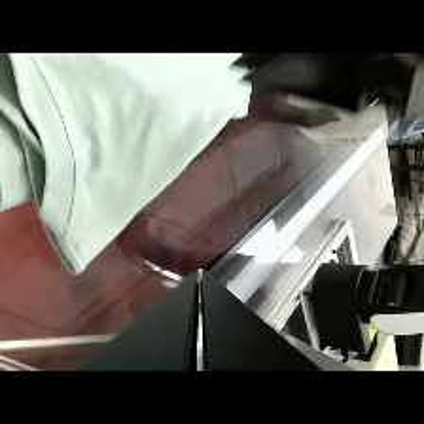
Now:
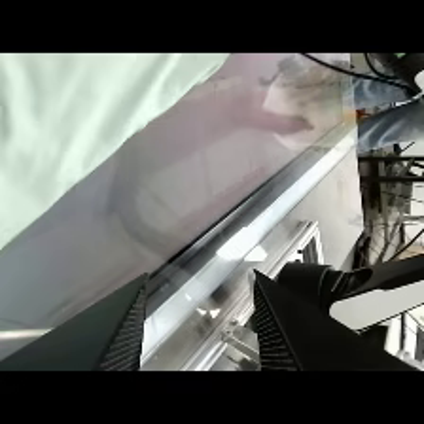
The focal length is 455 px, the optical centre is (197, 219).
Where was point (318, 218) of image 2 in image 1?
[352, 215]
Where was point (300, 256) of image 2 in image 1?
[334, 256]
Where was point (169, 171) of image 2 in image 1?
[203, 179]
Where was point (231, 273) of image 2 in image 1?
[269, 276]
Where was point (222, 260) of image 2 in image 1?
[258, 264]
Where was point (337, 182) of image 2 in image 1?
[369, 177]
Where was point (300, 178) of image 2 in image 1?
[332, 177]
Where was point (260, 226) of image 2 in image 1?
[294, 227]
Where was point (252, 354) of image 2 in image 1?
hidden
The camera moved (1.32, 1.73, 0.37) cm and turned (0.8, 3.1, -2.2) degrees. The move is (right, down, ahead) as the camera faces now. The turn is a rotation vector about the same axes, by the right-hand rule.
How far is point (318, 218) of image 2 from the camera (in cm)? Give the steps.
Same point in image 1: (352, 215)
Lens distortion: small
Without the rotation = (352, 215) rotated by (-0.8, -3.1, 2.2) degrees = (325, 227)
Disparity in y = 227 - 218 = 9 px, too small to triangulate
Estimated depth ~ 92.5 cm
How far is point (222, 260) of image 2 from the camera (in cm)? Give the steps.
Same point in image 1: (258, 264)
Lens distortion: small
Without the rotation = (258, 264) rotated by (-0.8, -3.1, 2.2) degrees = (231, 272)
Disparity in y = 272 - 260 = 12 px
Pixels from centre = 272 - 219 = 53 px
Depth = (focal length * move down - pixels from centre * move ahead) / disparity = (455 * 1.73 - 53 * 0.37) / 12 = (787.15 - 19.61) / 12 = 767.54 / 12 = 64.0 cm
